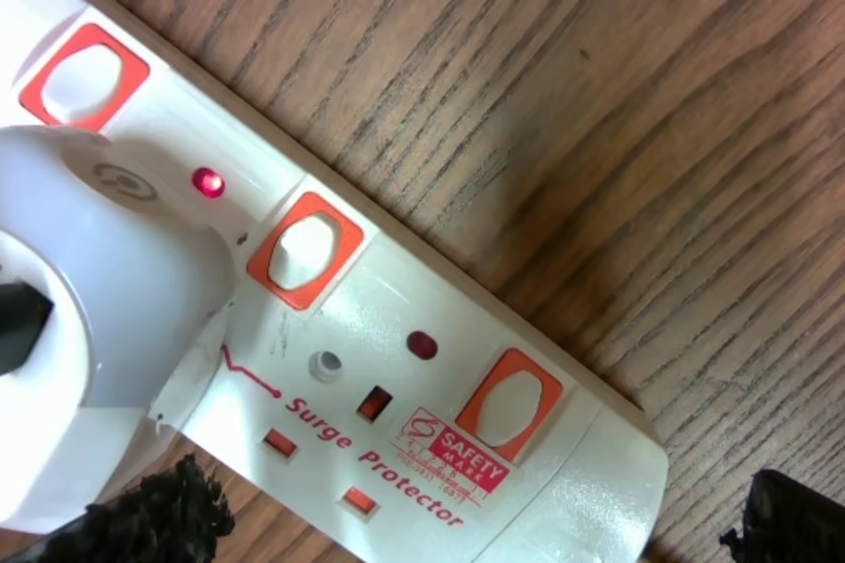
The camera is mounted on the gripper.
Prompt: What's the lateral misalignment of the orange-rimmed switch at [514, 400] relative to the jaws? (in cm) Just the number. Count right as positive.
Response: 0.6

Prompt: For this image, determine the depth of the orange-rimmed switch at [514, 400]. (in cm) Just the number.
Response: 11.8

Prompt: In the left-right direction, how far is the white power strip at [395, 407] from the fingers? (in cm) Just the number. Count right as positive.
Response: -1.9

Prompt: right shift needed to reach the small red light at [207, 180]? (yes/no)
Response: no

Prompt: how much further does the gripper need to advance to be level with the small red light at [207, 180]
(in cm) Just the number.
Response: 3.7

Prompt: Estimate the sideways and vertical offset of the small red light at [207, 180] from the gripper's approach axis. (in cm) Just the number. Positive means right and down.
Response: [-5.7, -4.7]

